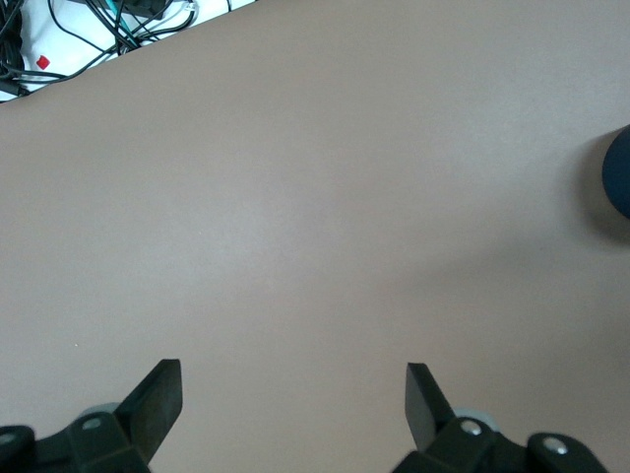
<question>What's the camera's distance to the point at column 231, row 139, in cm?</question>
<answer>~60.2 centimetres</answer>
<question>What's the range from the camera to the point at column 523, row 144, in cm?</question>
<answer>~56.5 centimetres</answer>
<question>What's the camera depth reading for the point at column 557, row 254, in cm?</question>
<answer>~56.3 centimetres</answer>
<question>Tell me how far into the scene the point at column 377, row 280 sits, measured from the camera. In cm, please.</question>
<answer>~58.7 centimetres</answer>
